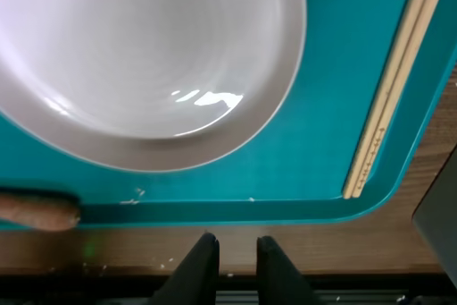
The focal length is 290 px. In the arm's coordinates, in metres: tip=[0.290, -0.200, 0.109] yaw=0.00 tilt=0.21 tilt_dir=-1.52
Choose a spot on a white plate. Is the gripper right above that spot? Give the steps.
White plate: pixel (139, 71)
Going straight down, the gripper lands at: (235, 86)
Gap right in the image ≈ -0.060 m
Gap up in the image ≈ 0.010 m
Image right, in the arm's axes = (cos(yaw), sin(yaw)) = (cos(0.00), sin(0.00)) = (1.000, 0.000)
Image up, in the arm's axes = (-sin(yaw), cos(yaw)) = (0.000, 1.000)
Move = gap right · image right + gap up · image up = -0.060 · (1.000, 0.000) + 0.010 · (0.000, 1.000) = (-0.060, 0.010) m
Target = tip + move = (0.290, -0.200) + (-0.060, 0.010) = (0.230, -0.190) m
Length of the move = √((-0.060)² + 0.010²) = 0.061 m
Lined up (within 0.02 m)? 0.061 ≥ 0.02, so no
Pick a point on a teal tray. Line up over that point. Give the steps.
Teal tray: pixel (271, 184)
Going straight down, the gripper lands at: (235, 86)
Gap right in the image ≈ 0.031 m
Gap up in the image ≈ -0.094 m
Image right, in the arm's axes = (cos(yaw), sin(yaw)) = (cos(0.00), sin(0.00)) = (1.000, 0.000)
Image up, in the arm's axes = (-sin(yaw), cos(yaw)) = (0.000, 1.000)
Move = gap right · image right + gap up · image up = 0.031 · (1.000, 0.000) + (-0.094) · (0.000, 1.000) = (0.031, -0.094) m
Target = tip + move = (0.290, -0.200) + (0.031, -0.094) = (0.321, -0.294) m
Length of the move = √(0.031² + (-0.094)²) = 0.099 m
Lined up before the move (within 0.02 m)? 0.099 ≥ 0.02, so no
